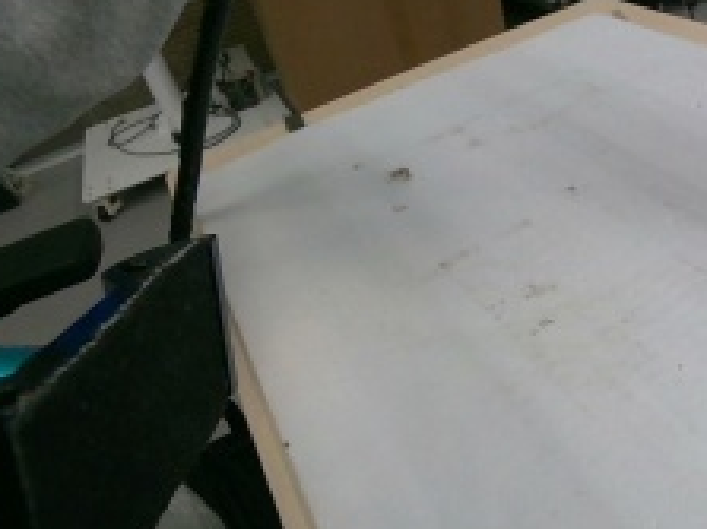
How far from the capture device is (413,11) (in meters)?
2.229

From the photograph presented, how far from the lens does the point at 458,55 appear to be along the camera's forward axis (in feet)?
2.584

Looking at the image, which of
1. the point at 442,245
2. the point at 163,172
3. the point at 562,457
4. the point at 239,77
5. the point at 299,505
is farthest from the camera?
the point at 239,77

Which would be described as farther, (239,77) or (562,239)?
(239,77)

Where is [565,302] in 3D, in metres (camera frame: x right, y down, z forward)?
(0.129, 0.023, 0.406)

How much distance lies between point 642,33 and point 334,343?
50.5 centimetres

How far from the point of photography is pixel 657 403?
12.88 inches

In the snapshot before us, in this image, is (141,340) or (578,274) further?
(578,274)

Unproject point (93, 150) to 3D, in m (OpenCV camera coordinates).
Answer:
(-0.905, -0.411, 2.621)

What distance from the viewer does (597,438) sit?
12.75 inches

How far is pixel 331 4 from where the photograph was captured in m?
2.134

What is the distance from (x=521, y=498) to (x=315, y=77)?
80.77 inches

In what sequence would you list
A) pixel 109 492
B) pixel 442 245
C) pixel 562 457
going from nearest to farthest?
pixel 109 492, pixel 562 457, pixel 442 245

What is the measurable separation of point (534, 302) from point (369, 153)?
28.5 cm

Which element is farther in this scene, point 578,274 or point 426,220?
point 426,220

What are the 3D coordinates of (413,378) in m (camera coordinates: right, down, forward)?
(0.036, 0.065, 0.398)

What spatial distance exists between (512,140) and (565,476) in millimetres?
346

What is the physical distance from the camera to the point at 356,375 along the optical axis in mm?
417

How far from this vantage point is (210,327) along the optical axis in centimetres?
8.4

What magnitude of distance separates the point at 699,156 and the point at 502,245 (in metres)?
0.169

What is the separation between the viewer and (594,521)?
293 millimetres

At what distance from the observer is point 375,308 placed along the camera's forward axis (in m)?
0.460
